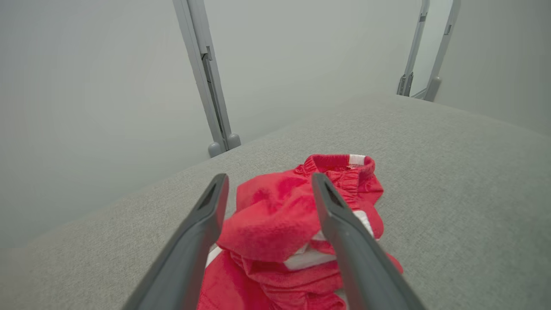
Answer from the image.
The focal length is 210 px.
1. Is the gap between the camera and the garment @ <276, 224> smaller than 20 centimeters?
yes
2. What's the distance to the spot at <262, 156> from the camera position? Report lengths in centimetres.
36
3. How far away from the viewer does the spot at <429, 148> sit? Report lengths in centimetres.
33
4. How far is it from the spot at <308, 135> over to the garment @ <276, 224>? Report lengths in centimetres.
30
5. does the spot at <505, 79> sit further than 200 centimeters away from the lens
no
6. From this vantage point, how far off is the spot at <499, 72>? Report lengths in centimetres.
76
7. Checking: how far is the spot at <397, 209> from my camera right now? Report lengths in centimetres.
24
8. What is the direct line distance between the spot at <397, 209> and the spot at <499, 72>? Report lengths in centimetres.
97
